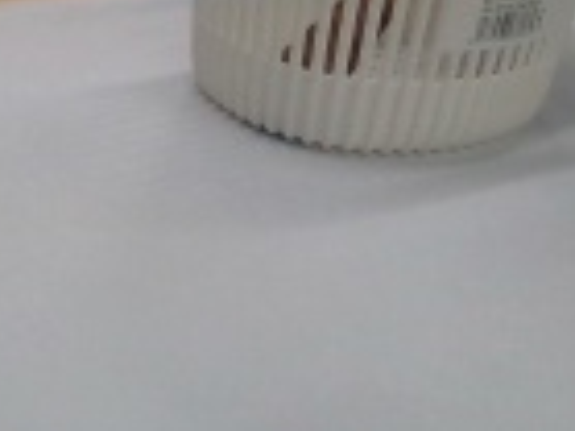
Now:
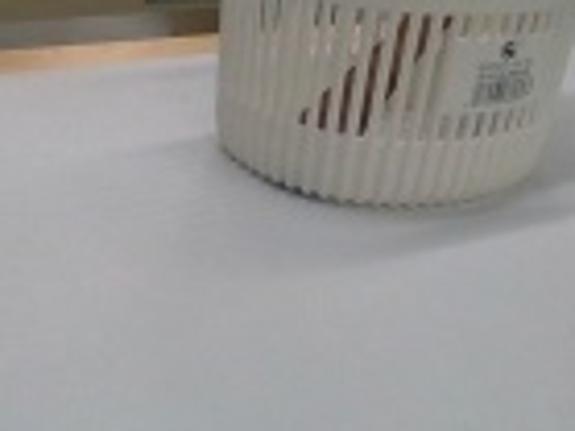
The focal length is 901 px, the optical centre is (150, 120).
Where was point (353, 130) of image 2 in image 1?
[341, 69]
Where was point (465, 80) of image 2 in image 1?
[468, 13]
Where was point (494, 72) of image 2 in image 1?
[501, 4]
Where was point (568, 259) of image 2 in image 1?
out of view
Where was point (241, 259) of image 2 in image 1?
[215, 212]
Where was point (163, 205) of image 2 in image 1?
[130, 151]
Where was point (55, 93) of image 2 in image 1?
[20, 26]
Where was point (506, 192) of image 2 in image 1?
[509, 136]
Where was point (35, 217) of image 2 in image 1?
out of view
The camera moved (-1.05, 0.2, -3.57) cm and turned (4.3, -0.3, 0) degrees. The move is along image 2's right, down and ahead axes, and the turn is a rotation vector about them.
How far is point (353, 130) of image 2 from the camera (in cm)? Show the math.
Same point in image 1: (341, 69)
Lens distortion: small
With the camera's turn undone = (341, 69) rotated by (-4.3, 0.3, 0) degrees = (346, 137)
Disparity in x = 346 - 353 = -7 px, too small to triangulate
Depth by eye ~ 34.7 cm
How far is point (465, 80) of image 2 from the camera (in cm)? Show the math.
Same point in image 1: (468, 13)
Lens distortion: small
With the camera's turn undone = (468, 13) rotated by (-4.3, 0.3, 0) degrees = (471, 81)
Disparity in x = 471 - 465 = 6 px, too small to triangulate
Depth by eye ~ 33.8 cm
